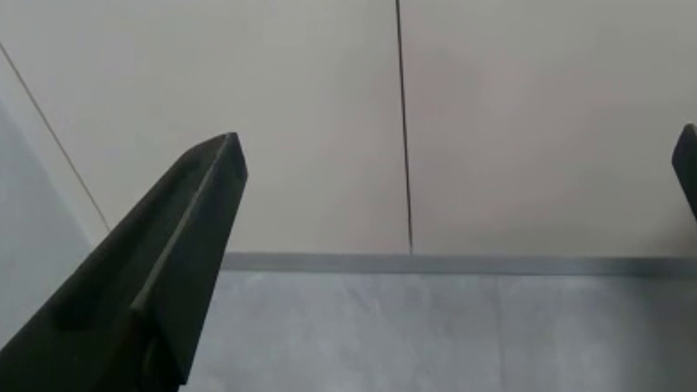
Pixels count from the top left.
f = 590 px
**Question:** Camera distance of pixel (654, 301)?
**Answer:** approximately 777 millimeters

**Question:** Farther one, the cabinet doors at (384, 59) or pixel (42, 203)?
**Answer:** pixel (42, 203)

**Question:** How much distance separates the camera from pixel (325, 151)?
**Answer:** approximately 647 millimeters

